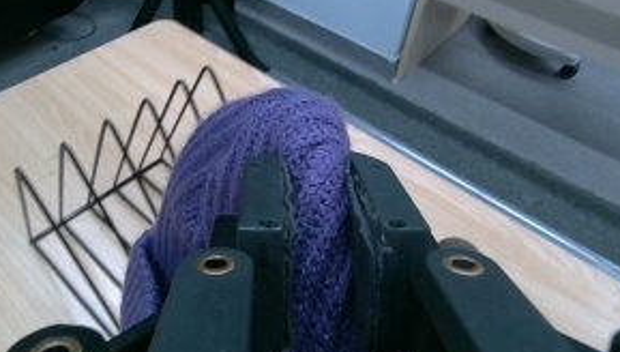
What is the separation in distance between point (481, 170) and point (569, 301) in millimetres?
984

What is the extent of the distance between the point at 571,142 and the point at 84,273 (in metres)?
1.523

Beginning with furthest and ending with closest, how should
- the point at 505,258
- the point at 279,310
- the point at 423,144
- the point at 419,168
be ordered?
1. the point at 423,144
2. the point at 419,168
3. the point at 505,258
4. the point at 279,310

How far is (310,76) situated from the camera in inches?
63.73

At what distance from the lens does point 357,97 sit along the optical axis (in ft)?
5.135

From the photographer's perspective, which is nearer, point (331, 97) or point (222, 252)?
point (222, 252)

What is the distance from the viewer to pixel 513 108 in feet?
5.293

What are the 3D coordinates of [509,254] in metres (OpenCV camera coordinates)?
(0.200, 0.079, 0.488)

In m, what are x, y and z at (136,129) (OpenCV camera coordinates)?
(-0.208, -0.055, 0.541)

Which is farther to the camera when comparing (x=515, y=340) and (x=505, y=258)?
(x=505, y=258)

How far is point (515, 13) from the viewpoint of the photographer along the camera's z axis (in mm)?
1319

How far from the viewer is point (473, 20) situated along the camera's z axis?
78.27 inches

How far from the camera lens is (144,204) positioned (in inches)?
18.57

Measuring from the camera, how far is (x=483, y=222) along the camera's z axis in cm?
51.3

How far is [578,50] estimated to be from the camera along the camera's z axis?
1.289 metres

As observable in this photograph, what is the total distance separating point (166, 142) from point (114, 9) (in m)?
1.553

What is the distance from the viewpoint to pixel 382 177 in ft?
0.312

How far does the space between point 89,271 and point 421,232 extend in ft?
1.353

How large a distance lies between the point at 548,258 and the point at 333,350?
46.7 centimetres

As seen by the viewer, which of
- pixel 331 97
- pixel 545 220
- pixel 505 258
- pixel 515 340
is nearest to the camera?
pixel 515 340

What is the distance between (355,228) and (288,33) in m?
1.782

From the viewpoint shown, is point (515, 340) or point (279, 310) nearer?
point (515, 340)

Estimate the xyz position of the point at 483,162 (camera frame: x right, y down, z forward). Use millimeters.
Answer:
(513, -43, 1428)
